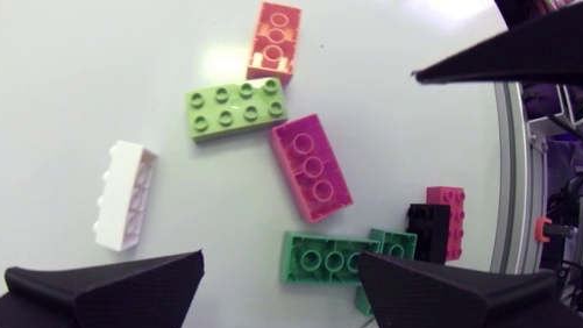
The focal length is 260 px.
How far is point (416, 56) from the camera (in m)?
0.21
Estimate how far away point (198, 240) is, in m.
0.17
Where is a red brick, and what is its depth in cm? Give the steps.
Position in the image: (312, 166)
Opposite edges: (290, 121), (330, 215)
Apparent span = sqrt((330 - 290)^2 + (215 - 121)^2) = 102 px
Physical span: about 6.4 cm
Depth = focal length * physical span / apparent span = 260 * 6.4 / 102 = 16.3 cm
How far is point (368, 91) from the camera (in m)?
0.20
